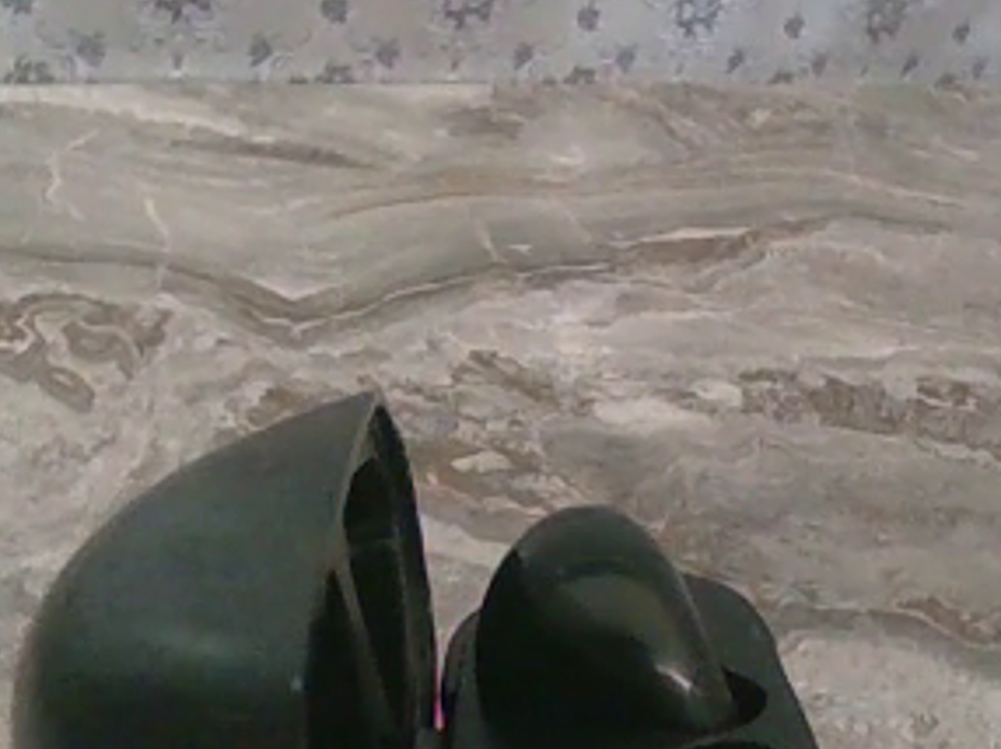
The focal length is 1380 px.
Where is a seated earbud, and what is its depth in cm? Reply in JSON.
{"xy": [596, 656], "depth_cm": 7.6}
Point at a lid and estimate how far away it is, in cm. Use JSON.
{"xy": [229, 656], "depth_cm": 5.5}
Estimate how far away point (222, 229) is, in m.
0.432
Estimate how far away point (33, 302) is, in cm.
38.1
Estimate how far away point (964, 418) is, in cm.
47.8
